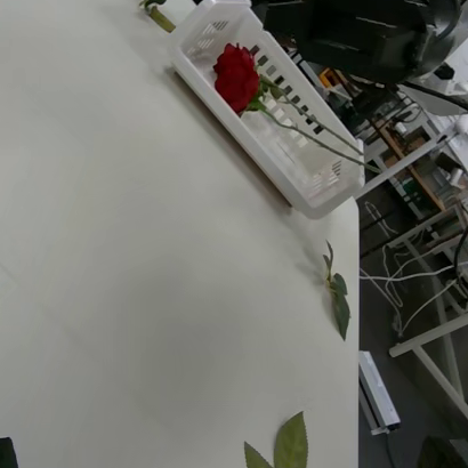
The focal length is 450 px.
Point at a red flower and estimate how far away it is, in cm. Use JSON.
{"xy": [237, 78], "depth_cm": 71.2}
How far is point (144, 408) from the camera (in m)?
0.320
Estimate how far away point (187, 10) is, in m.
0.959
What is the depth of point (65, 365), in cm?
29.3
